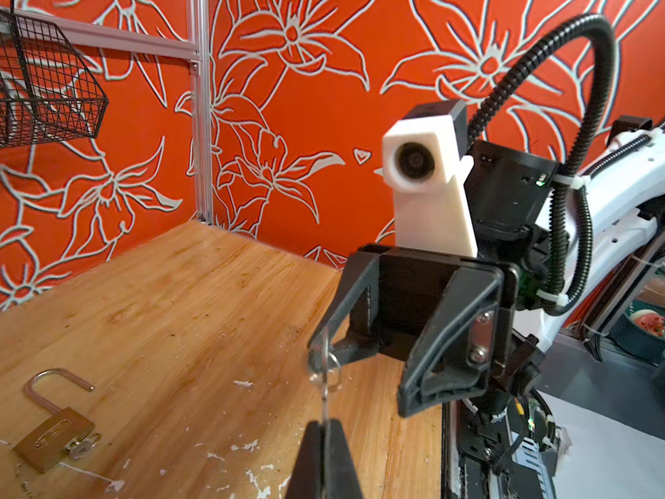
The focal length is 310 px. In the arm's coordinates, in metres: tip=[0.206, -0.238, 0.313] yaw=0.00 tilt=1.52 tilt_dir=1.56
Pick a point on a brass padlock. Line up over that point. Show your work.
Brass padlock: at (61, 437)
Where the gripper would land: below the image
Error right in the image ~ -0.264 m
Error up in the image ~ 0.160 m
Image right, in the arm's axes = (cos(yaw), sin(yaw)) = (cos(0.00), sin(0.00)) = (1.000, 0.000)
Image up, in the arm's axes = (-sin(yaw), cos(yaw)) = (0.000, 1.000)
Move = error right * image right + error up * image up = -0.264 * (1.000, 0.000) + 0.160 * (0.000, 1.000) = (-0.264, 0.160) m
Target = tip + move = (0.206, -0.238) + (-0.264, 0.160) = (-0.058, -0.078) m
Distance to move = sqrt((-0.264)**2 + 0.160**2) = 0.309 m
Already lined up (within 0.02 m)? 0.309 >= 0.02, so no
